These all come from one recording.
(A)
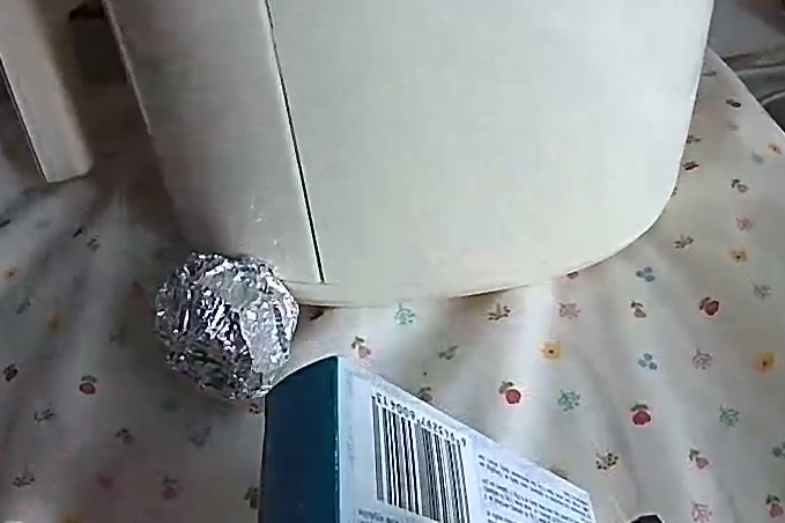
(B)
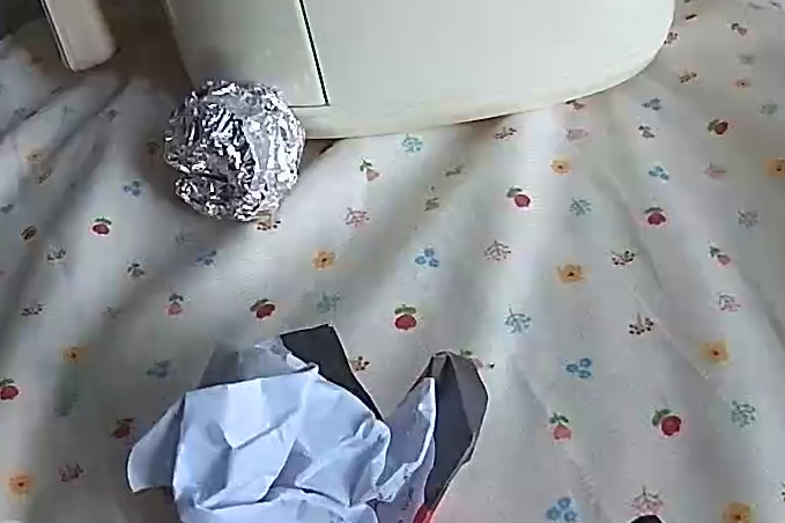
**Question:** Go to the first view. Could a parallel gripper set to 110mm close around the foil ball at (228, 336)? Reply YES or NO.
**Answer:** YES

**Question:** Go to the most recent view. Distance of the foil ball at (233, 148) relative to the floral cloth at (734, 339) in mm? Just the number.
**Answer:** 160

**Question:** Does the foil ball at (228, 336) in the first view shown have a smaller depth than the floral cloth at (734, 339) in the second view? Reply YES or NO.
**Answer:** NO

